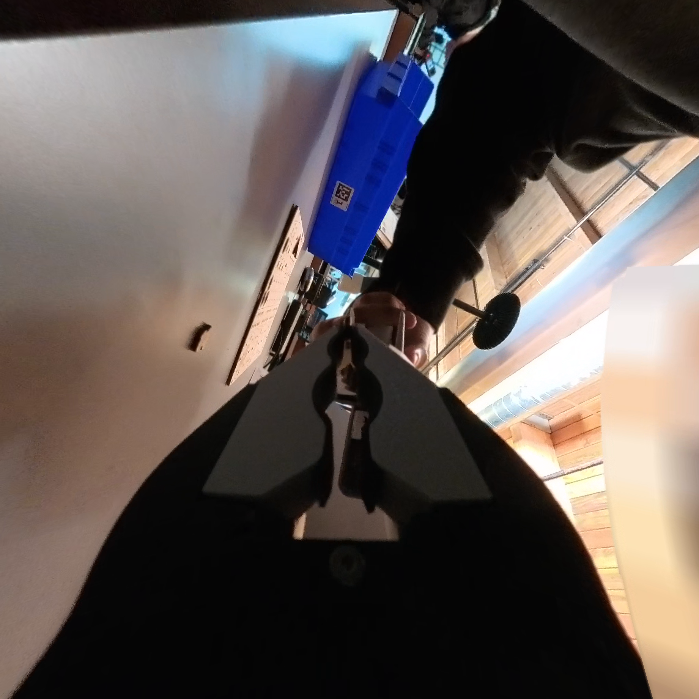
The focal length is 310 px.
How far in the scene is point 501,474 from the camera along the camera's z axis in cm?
6.8

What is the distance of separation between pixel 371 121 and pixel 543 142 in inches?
8.87

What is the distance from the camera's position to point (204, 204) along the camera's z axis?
0.112 meters

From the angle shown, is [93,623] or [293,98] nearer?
[93,623]

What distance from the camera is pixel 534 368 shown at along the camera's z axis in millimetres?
2877

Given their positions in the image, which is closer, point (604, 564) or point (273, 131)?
point (273, 131)

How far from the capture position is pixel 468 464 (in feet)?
0.231

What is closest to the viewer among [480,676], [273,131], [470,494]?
[480,676]

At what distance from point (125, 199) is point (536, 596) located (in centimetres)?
11.3

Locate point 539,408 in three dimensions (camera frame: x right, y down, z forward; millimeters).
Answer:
(1571, 489, 2517)

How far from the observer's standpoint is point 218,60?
8.8 cm

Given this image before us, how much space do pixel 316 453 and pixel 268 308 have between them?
32.9cm

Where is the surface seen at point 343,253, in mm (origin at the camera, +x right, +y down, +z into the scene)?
(-12, -179, 573)

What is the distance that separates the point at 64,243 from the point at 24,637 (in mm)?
142

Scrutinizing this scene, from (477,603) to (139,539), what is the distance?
5.9cm

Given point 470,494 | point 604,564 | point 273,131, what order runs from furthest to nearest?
1. point 604,564
2. point 273,131
3. point 470,494

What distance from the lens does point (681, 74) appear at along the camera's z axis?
6.18 inches

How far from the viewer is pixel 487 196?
30.3cm

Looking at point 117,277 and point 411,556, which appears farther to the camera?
point 117,277

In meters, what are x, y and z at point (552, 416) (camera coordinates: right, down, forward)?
(2.116, 0.706, 3.180)

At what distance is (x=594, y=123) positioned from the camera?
23.5cm

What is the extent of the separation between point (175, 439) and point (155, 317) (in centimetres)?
12.3

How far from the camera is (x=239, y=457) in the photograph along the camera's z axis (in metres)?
0.072
